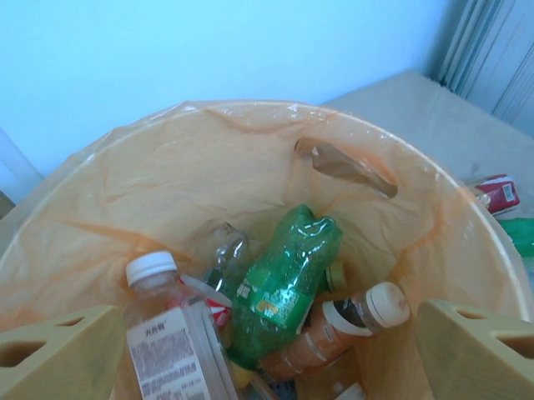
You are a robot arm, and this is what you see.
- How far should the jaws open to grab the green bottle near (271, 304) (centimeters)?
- 6cm
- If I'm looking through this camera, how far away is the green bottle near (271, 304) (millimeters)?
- 258mm
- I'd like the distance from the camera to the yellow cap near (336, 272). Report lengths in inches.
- 13in
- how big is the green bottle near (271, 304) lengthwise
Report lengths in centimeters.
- 14cm
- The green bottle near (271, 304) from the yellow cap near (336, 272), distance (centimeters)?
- 9cm
